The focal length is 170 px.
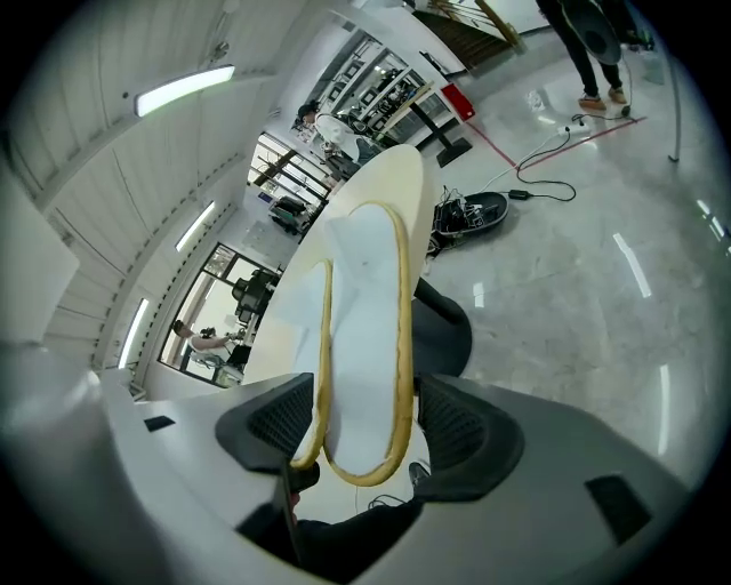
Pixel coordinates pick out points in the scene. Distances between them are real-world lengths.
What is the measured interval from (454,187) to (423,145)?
69.50 inches

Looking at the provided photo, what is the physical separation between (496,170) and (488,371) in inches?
54.99

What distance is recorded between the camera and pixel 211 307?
387.6 cm

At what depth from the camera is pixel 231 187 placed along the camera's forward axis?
3.573 metres

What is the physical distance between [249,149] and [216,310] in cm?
416.9

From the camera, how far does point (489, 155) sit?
41.74 inches

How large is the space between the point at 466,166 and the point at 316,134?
8.367ft

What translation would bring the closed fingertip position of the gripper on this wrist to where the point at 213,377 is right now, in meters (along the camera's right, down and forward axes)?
(-3.941, 2.298, 3.405)

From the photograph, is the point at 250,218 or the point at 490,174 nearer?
the point at 490,174

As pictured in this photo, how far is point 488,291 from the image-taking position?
768 mm

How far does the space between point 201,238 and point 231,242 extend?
0.875 meters

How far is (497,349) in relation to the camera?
625 millimetres

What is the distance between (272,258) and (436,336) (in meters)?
4.831

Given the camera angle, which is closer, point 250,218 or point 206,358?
point 206,358

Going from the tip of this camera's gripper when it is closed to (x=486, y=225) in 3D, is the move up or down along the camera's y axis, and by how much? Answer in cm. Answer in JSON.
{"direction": "up", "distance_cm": 42.0}

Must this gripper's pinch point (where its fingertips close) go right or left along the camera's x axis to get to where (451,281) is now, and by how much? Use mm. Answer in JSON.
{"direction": "right", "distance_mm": 556}

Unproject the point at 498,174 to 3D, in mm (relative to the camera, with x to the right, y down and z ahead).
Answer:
(1025, -860, 937)

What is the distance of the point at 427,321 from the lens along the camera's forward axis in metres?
0.962

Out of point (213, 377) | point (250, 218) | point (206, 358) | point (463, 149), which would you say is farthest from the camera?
point (250, 218)

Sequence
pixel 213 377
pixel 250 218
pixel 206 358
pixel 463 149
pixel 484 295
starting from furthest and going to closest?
pixel 250 218 → pixel 213 377 → pixel 206 358 → pixel 463 149 → pixel 484 295

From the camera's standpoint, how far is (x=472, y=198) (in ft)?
3.198

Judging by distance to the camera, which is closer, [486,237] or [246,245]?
[486,237]

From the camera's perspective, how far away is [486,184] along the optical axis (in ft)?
3.278

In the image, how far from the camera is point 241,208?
4643 millimetres

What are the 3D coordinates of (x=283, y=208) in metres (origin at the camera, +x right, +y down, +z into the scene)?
(-2.529, -2.699, 5.160)

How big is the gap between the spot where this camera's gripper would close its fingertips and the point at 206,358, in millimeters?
2545

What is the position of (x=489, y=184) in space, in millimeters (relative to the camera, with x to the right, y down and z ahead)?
(941, -770, 974)
